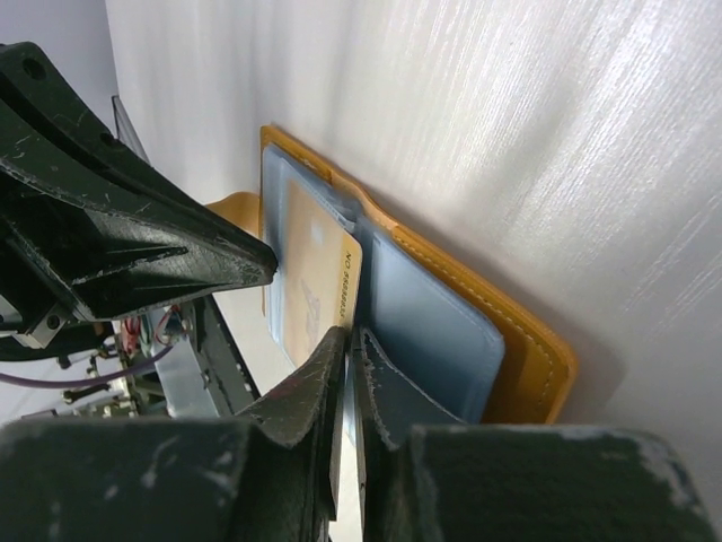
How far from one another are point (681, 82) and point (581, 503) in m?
0.065

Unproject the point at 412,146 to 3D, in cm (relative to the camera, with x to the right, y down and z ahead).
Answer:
(1.4, -3.4, 11.8)

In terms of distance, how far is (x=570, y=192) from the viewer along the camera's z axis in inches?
3.29

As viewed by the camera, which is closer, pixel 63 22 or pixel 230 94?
pixel 230 94

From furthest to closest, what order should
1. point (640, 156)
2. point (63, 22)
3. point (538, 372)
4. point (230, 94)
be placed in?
1. point (63, 22)
2. point (230, 94)
3. point (538, 372)
4. point (640, 156)

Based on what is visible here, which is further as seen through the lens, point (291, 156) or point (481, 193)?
point (291, 156)

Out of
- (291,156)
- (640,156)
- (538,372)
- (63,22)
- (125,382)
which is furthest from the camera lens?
(125,382)

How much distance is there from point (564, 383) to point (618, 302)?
0.066ft

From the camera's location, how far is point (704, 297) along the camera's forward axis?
6.9 centimetres

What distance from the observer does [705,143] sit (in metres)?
0.064

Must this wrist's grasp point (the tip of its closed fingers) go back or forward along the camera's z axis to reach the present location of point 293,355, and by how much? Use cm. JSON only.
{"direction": "forward", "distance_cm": 5.0}

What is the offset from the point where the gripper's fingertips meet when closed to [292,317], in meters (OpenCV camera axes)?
(-0.026, -0.002, 0.041)

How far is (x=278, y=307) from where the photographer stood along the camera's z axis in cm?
20.6

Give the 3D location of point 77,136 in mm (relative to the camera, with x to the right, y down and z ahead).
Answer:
(-104, -51, 160)

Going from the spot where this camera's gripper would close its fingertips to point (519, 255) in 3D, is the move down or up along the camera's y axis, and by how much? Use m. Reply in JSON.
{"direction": "up", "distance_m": 0.024}

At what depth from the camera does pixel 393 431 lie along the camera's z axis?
68 mm

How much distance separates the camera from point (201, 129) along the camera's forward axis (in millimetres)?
283

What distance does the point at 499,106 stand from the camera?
9.3cm

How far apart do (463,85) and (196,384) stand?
0.490 meters

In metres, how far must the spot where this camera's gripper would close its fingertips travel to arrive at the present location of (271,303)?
0.076

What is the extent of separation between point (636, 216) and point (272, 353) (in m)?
0.217

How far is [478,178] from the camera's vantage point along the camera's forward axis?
0.102 m

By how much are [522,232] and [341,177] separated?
7.1 centimetres

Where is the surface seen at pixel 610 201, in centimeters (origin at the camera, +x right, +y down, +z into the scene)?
(4.4, -1.3, 7.7)

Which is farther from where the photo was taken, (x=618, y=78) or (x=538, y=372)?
(x=538, y=372)

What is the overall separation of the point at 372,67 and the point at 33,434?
0.390 ft

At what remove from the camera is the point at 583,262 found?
8.4 centimetres
